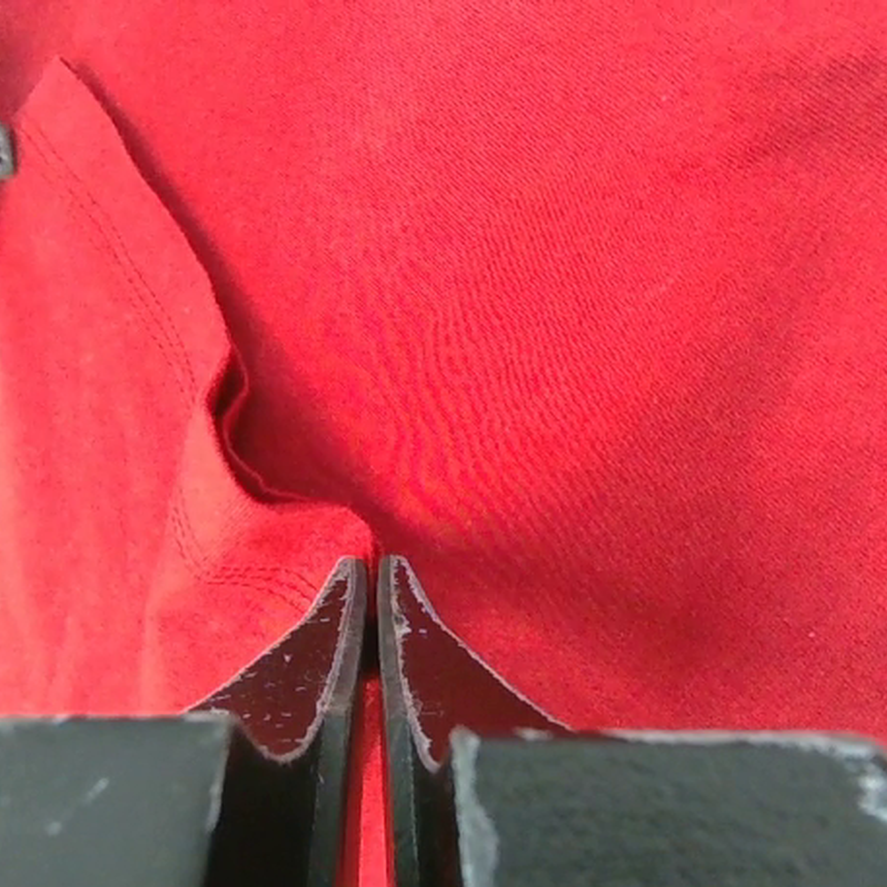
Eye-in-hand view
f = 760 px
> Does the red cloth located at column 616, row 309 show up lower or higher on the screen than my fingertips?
higher
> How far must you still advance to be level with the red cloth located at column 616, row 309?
~1.1 inches
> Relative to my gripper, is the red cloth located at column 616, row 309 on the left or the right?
right
